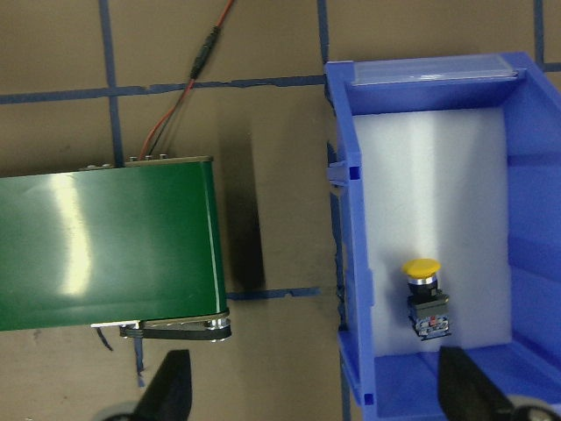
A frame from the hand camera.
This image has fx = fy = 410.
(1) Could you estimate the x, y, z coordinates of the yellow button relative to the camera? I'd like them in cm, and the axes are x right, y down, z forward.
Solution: (13.9, 5.8, 41.4)
